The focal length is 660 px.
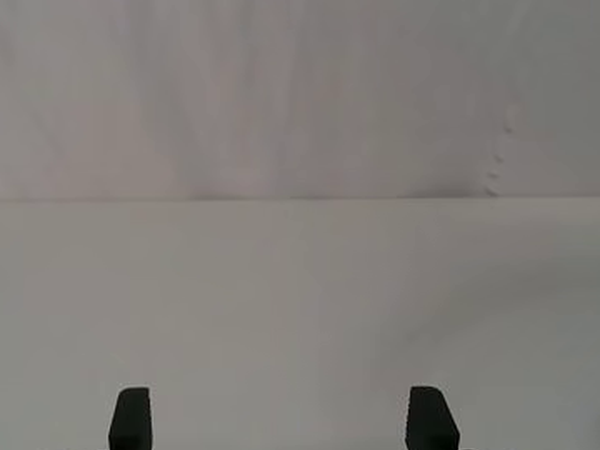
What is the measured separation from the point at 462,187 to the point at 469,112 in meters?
0.076

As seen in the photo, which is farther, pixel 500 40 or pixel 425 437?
pixel 500 40

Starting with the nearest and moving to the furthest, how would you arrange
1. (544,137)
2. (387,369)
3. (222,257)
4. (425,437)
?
(425,437) → (387,369) → (222,257) → (544,137)

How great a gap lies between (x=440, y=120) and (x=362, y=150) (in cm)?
7.5

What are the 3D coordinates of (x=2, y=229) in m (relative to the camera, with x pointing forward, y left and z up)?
(0.534, 0.248, -0.004)

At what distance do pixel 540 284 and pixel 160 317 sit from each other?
28.7 centimetres

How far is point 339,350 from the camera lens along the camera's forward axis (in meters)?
0.425

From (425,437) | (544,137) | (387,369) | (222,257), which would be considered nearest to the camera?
(425,437)

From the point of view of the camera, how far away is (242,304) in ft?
1.533

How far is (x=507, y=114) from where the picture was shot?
615 mm

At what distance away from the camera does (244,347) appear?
420 millimetres

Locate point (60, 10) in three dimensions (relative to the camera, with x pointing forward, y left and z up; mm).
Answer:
(504, 191, 171)

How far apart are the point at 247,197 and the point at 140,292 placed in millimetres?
178

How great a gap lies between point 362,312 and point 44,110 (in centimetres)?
31.3

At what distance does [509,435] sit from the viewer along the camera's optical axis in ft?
1.213

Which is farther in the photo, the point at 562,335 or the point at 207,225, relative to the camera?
the point at 207,225

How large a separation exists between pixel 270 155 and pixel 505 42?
22.7 cm

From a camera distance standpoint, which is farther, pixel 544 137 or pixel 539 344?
pixel 544 137

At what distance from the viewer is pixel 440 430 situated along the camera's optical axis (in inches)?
6.51

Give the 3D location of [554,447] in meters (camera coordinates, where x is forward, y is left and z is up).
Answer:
(0.362, -0.131, -0.115)

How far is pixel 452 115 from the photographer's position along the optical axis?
607 mm

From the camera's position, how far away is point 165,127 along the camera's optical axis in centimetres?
56.8

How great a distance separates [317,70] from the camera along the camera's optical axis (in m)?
0.566
